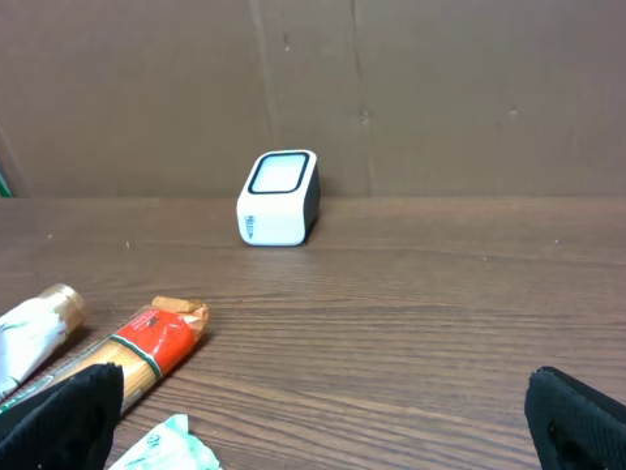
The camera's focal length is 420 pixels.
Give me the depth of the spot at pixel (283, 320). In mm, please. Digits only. 407
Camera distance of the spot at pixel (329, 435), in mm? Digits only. 288
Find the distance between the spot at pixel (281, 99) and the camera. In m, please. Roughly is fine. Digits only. 0.63
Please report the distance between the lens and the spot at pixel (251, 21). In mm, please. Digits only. 591
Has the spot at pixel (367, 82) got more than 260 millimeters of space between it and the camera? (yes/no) yes
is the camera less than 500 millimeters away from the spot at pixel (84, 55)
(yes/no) no
